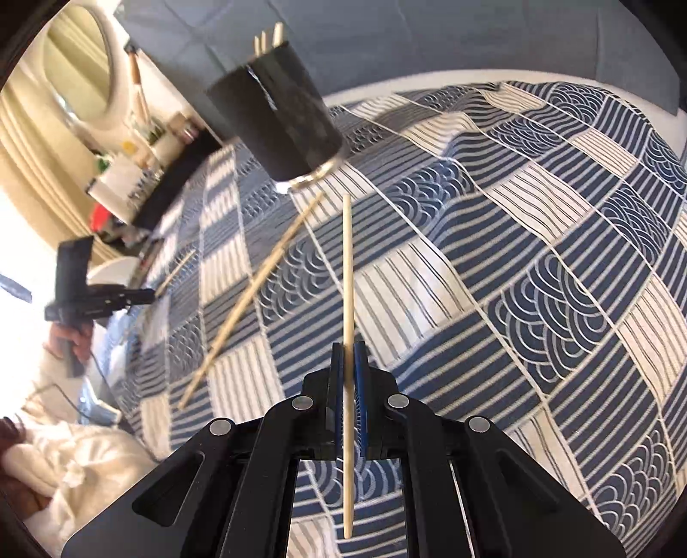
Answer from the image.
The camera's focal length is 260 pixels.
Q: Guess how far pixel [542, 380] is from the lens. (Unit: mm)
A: around 110 mm
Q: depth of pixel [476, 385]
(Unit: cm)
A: around 12.6 cm
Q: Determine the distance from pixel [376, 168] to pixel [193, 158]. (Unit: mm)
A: around 589 mm
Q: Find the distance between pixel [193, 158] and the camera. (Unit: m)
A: around 0.571 m
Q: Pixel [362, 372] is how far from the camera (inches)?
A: around 3.7 in
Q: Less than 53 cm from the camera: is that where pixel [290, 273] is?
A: yes
